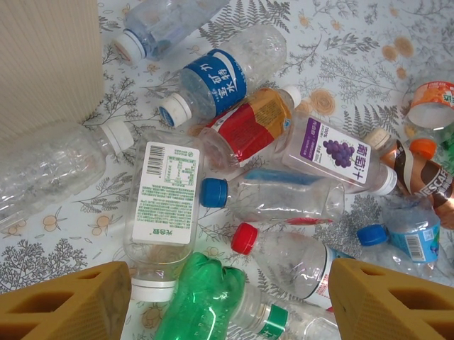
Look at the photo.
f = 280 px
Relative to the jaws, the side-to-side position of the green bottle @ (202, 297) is 0.022 m left.
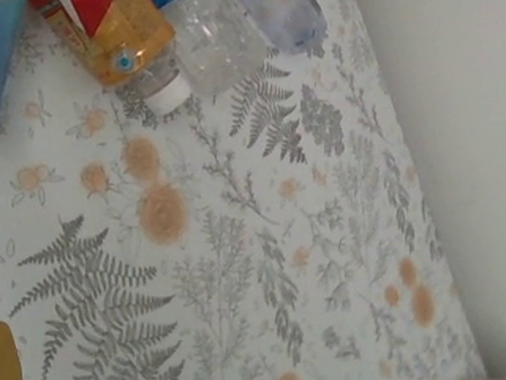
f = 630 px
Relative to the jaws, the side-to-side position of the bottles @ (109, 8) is 0.100 m left.
